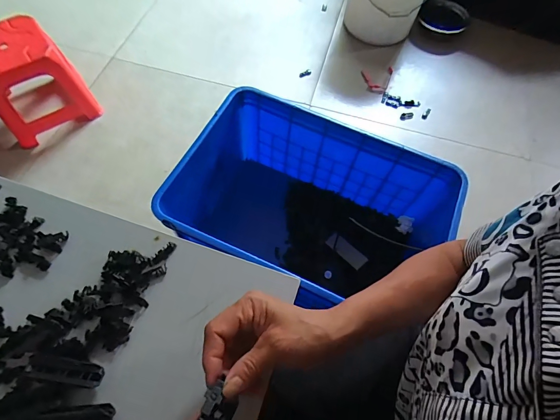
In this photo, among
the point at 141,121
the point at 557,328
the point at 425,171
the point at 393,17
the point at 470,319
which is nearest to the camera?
the point at 557,328

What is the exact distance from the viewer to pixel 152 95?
1247 mm

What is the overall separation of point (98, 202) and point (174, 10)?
0.995 metres

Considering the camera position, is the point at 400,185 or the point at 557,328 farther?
the point at 400,185

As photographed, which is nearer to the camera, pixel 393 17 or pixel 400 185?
pixel 400 185

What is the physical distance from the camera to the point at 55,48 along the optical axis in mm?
1067

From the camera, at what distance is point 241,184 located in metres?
0.969

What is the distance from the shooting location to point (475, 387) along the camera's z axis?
0.725ft

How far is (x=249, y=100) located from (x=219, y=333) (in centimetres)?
70.7

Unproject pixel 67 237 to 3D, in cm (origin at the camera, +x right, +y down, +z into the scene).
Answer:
(-24.6, 3.2, 38.7)

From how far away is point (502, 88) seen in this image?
4.369 feet

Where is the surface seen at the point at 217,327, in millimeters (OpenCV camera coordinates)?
(-52, 98, 279)

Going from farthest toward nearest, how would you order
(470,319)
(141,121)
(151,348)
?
(141,121) > (151,348) > (470,319)

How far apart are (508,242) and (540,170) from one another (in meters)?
1.233

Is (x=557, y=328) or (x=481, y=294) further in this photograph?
(x=481, y=294)

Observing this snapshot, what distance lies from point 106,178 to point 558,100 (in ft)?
5.589

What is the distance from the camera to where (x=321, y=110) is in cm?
127.0

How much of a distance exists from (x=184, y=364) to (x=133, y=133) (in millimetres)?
986

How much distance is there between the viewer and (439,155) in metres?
1.227

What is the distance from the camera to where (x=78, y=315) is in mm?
347

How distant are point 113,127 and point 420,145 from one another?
3.582 feet

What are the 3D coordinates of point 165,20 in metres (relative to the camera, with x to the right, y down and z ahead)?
(-0.515, -0.853, 1.501)

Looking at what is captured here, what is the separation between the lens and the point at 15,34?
40.20 inches
